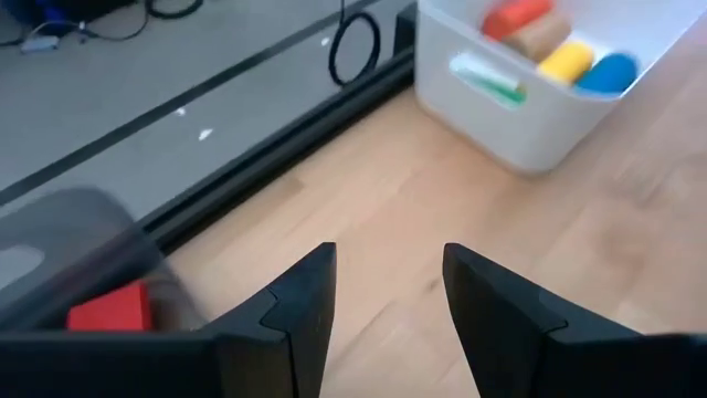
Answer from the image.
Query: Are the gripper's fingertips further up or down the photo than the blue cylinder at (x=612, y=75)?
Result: Down.
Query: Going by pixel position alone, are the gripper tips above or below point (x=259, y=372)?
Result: Above.
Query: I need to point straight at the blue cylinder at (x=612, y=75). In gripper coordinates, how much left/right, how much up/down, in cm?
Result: Right 17.6 centimetres; up 5.4 centimetres.
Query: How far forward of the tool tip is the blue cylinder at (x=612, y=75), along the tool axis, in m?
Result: About 0.179 metres.
